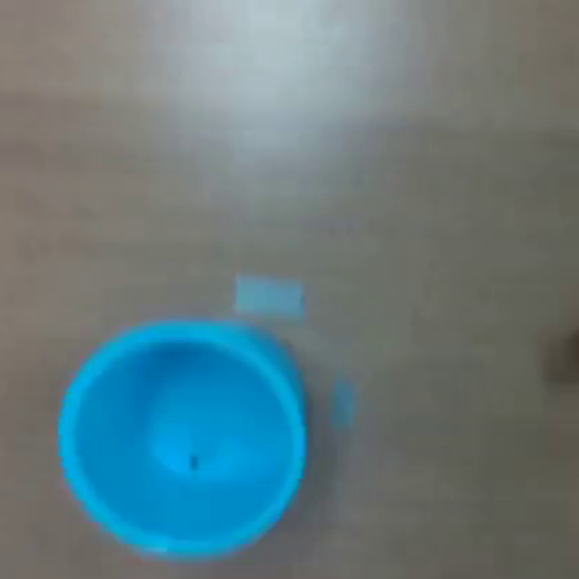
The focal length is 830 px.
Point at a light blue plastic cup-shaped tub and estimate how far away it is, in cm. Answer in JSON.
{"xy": [182, 427], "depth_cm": 40.5}
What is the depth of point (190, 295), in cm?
40.0
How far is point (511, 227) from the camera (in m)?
0.387
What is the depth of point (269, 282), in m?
0.397
